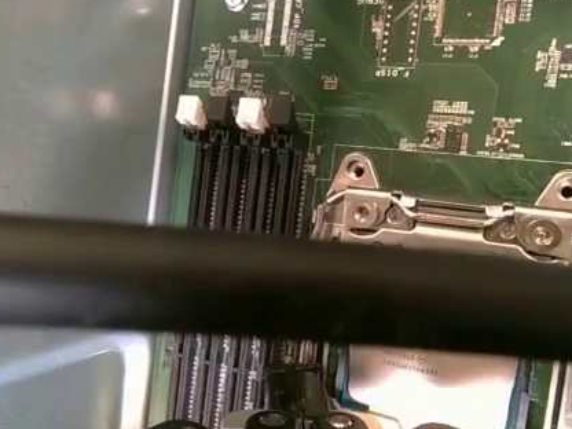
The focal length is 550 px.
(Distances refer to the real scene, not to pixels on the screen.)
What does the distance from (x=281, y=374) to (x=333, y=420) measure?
0.081 ft

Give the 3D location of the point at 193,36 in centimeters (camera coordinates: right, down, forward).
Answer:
(-3.2, -6.0, 18.2)

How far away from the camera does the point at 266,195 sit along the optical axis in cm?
16.8

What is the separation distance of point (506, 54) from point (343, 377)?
0.099 meters

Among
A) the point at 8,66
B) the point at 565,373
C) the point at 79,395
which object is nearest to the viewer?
the point at 8,66

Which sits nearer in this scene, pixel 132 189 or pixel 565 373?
pixel 565 373

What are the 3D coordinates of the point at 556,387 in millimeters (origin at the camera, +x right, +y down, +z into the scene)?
(69, 44, 142)

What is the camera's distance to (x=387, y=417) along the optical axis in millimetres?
152

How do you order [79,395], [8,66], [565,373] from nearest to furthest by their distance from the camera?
[8,66], [565,373], [79,395]

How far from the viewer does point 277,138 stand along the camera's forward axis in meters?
0.156

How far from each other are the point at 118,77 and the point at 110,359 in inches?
3.54

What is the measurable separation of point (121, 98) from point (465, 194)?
10.2 centimetres

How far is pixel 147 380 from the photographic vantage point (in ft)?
0.608

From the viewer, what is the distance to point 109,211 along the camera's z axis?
0.159 meters

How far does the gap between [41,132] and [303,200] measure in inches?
3.01

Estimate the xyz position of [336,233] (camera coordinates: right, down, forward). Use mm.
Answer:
(14, 5, 158)

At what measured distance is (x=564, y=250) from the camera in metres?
0.139

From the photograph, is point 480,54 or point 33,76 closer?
point 33,76

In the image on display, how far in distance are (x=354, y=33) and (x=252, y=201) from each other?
59 mm

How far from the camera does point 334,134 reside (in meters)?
0.165

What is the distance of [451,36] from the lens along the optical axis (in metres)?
0.154

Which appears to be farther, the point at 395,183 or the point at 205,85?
the point at 205,85

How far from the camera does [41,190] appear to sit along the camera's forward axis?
0.134 m
